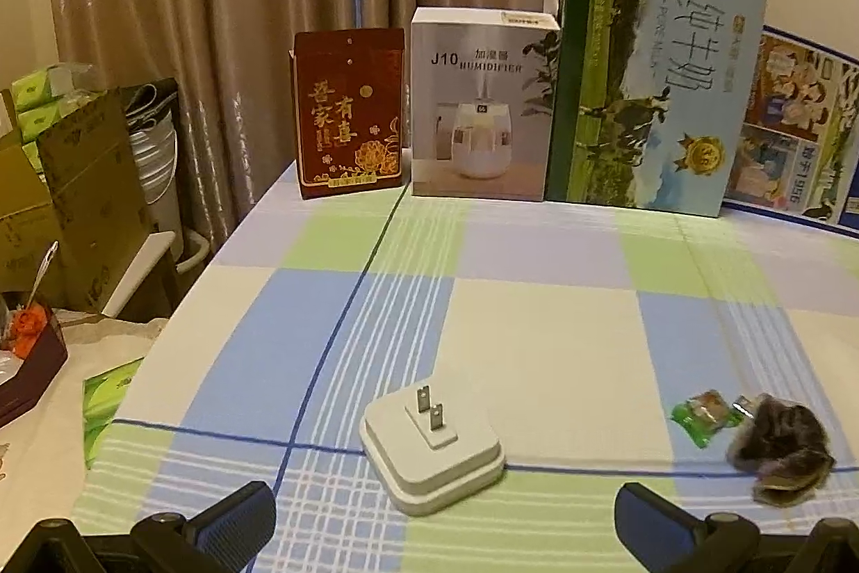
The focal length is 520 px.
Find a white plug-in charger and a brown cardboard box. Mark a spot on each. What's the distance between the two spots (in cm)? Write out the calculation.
White plug-in charger: pixel (434, 448), depth ≈ 25.2 cm
Brown cardboard box: pixel (94, 209), depth ≈ 87.8 cm
Difference in the image plane ≈ 81.6 cm
Depth difference = 87.8 − 25.2 = 62.6 cm
Total distance = √(difference in the image plane² + depth difference²) = √(81.6² + 62.6²) = 102.8 cm
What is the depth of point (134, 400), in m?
0.304
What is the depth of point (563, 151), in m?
0.475
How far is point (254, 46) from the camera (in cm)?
117.7
